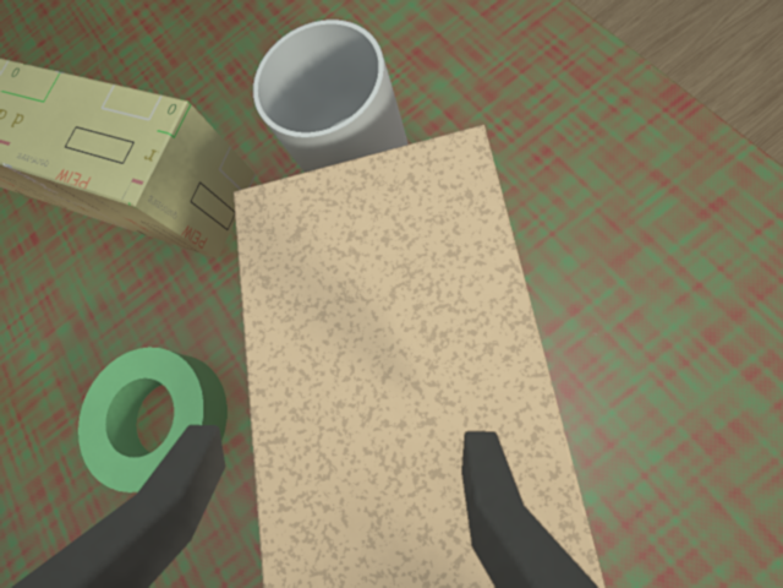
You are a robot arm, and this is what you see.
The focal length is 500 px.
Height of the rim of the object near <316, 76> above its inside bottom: 5.6cm
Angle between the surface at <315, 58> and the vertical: 1 deg
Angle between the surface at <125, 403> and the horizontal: 90 deg
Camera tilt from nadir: 20 deg
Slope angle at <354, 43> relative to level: 90 deg
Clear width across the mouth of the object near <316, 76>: 4.7cm
